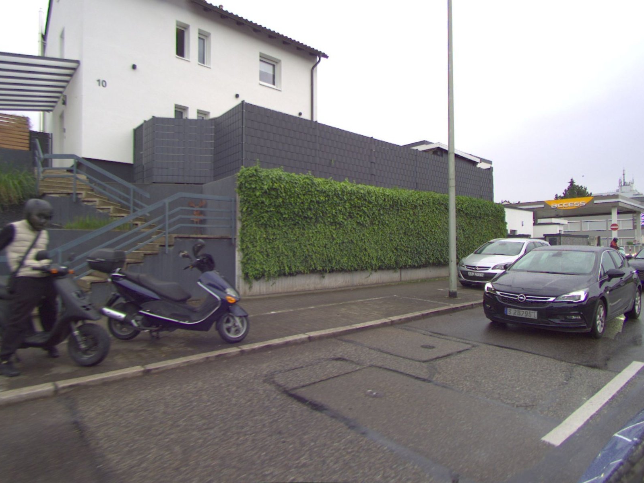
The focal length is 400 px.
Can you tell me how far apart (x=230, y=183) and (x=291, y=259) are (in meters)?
2.39

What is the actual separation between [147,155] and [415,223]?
876cm

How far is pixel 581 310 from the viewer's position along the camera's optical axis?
6.23 m

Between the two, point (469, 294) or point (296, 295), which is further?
point (469, 294)

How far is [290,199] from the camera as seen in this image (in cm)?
1003

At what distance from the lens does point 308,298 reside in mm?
9291

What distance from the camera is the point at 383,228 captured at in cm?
1255

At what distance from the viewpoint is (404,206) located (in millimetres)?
13297

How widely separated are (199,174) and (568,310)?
9288 mm

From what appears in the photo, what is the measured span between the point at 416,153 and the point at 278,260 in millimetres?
7739

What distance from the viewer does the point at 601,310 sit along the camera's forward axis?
653cm

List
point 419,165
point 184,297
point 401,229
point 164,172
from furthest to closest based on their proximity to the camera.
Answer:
point 419,165
point 401,229
point 164,172
point 184,297

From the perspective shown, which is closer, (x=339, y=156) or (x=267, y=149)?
(x=267, y=149)

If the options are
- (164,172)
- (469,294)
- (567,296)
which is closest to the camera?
(567,296)

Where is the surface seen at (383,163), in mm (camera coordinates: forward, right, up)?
(13922, 2143, 2611)

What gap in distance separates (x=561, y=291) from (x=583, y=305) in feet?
1.14

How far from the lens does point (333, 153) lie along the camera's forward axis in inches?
478

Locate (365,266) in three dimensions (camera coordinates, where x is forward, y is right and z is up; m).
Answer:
(12.11, 1.30, -0.72)

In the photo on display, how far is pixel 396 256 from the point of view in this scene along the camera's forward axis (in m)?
13.1

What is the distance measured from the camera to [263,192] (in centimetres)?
951

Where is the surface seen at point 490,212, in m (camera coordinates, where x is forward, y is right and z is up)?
(17.25, 7.13, 1.19)

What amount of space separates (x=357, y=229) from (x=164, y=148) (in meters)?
5.95

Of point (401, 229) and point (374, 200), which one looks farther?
point (401, 229)
